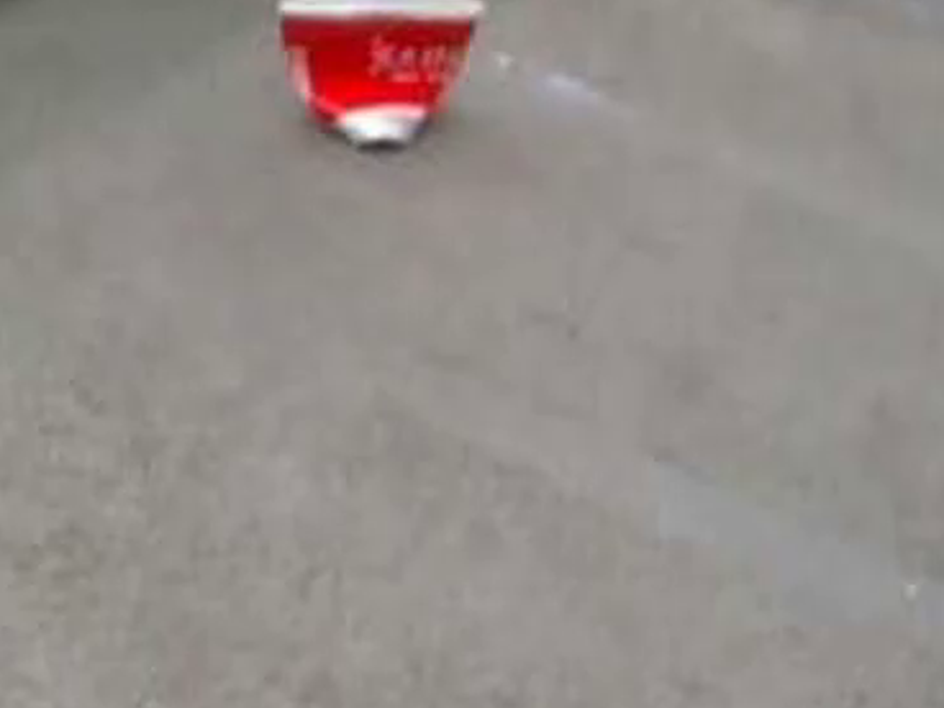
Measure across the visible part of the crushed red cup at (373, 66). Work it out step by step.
Physical span ≈ 12.8 cm
Endpoints: (291, 66), (460, 66)
Span in the image = 460 - 291 = 169 px
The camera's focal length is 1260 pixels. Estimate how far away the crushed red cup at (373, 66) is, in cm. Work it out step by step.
Depth = focal length × physical span / span in the image = 1260 × 12.8 / 169 = 95.4 cm
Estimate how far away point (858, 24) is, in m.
1.20
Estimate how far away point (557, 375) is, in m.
0.74
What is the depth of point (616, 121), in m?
1.01
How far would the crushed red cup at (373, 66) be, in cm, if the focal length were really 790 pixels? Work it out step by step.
Depth = focal length × physical span / span in the image = 790 × 12.8 / 169 = 59.8 cm
